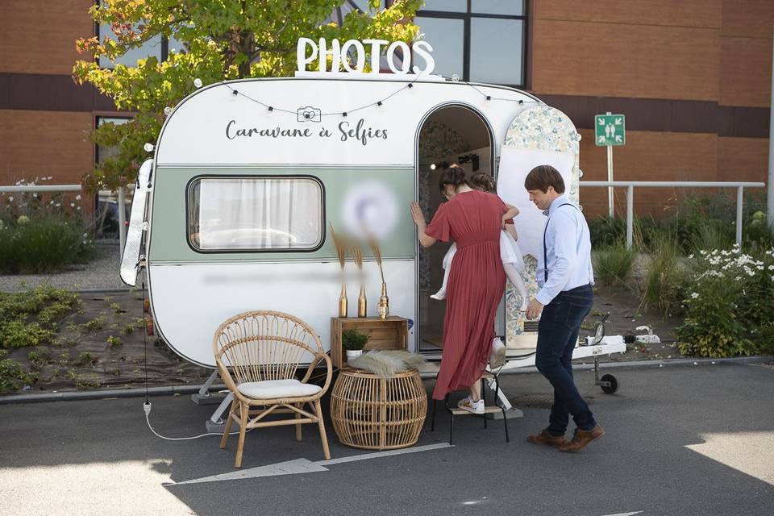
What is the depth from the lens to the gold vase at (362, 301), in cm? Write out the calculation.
Edge pixels: (362, 284), (362, 317)
Actual size across the line of sight ~ 25.9 cm
Apparent size = 317 - 284 = 33 px
Focal length ~ 900 px
Distance = focal length * actual size / apparent size = 900 * 25.9 / 33 = 706.4 cm
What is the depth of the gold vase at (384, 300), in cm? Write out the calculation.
Edge pixels: (383, 282), (383, 318)
Actual size across the line of sight ~ 28.6 cm
Apparent size = 318 - 282 = 36 px
Distance = focal length * actual size / apparent size = 900 * 28.6 / 36 = 715.0 cm
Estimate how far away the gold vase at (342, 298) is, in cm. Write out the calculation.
Edge pixels: (343, 283), (343, 317)
Actual size across the line of sight ~ 26.8 cm
Apparent size = 317 - 283 = 34 px
Distance = focal length * actual size / apparent size = 900 * 26.8 / 34 = 709.4 cm
